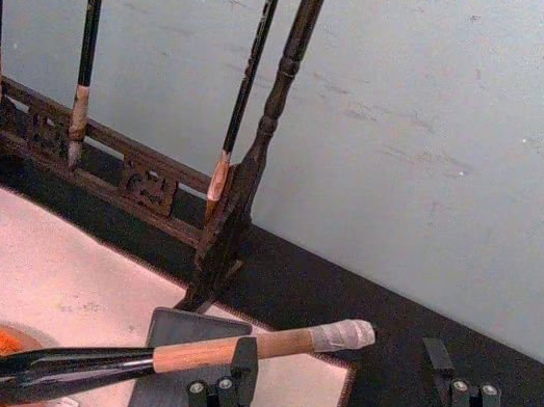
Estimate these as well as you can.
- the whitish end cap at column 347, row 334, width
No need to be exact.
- From the image, the width of the whitish end cap at column 347, row 334 is estimated at 14 millimetres.
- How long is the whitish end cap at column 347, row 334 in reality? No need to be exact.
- The maximum extent of the whitish end cap at column 347, row 334 is roughly 35 millimetres.
